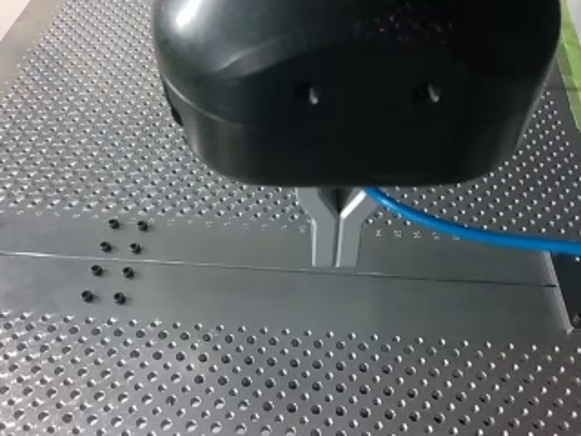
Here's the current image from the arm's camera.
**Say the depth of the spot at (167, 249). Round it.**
roughly 0.56 meters

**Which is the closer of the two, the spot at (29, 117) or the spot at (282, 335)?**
the spot at (282, 335)

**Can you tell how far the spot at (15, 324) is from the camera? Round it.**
roughly 0.50 meters

